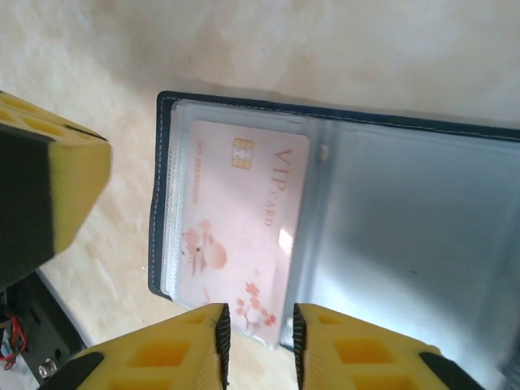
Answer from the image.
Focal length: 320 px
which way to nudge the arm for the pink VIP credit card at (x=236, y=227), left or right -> Left.
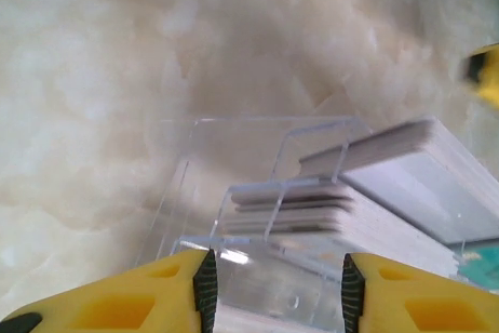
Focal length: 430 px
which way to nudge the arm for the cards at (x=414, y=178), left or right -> Right.
